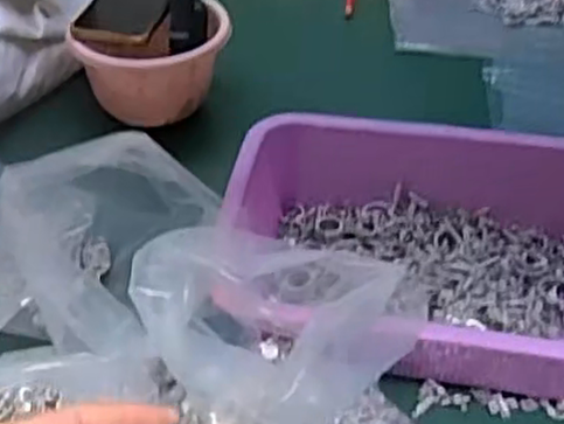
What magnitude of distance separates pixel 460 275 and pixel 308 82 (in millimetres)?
354

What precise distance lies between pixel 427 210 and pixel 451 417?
18.8 cm

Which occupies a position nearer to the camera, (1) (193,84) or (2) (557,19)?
(1) (193,84)

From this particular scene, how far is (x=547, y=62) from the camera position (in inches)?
35.47

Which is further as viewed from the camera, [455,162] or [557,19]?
[557,19]

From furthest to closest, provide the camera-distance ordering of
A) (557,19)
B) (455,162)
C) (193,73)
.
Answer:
(557,19), (193,73), (455,162)

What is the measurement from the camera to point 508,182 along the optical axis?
687mm

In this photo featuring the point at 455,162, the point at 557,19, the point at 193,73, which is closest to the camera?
the point at 455,162

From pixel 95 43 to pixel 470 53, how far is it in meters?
0.390

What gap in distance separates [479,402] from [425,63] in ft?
1.465

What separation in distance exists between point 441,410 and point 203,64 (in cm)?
38.7

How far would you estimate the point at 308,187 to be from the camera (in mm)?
706

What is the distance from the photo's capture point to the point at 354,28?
0.969 meters

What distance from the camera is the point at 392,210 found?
26.93 inches

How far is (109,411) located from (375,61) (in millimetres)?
676

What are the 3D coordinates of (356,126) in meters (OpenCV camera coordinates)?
(0.059, -0.069, 0.699)

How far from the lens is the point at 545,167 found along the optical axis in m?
0.676

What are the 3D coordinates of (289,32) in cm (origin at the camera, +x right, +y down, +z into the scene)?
(0.6, -20.2, 96.7)

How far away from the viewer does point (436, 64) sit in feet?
2.978

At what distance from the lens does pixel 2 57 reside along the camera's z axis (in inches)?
30.02

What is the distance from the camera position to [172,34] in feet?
2.570

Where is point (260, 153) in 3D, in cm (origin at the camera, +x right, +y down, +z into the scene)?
(-1.7, -4.6, 66.8)

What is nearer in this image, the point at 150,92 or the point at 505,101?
the point at 150,92
